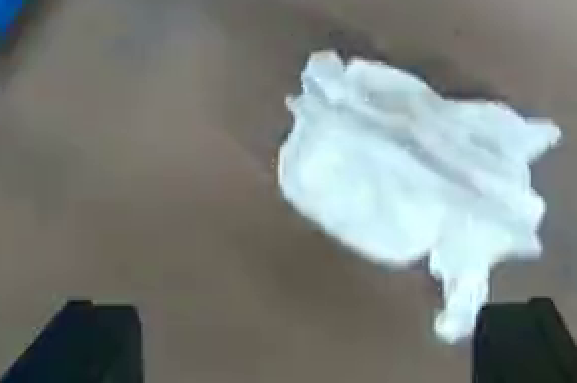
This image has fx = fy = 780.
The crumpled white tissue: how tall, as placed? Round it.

2 centimeters.

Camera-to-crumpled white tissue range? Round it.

27 centimeters.

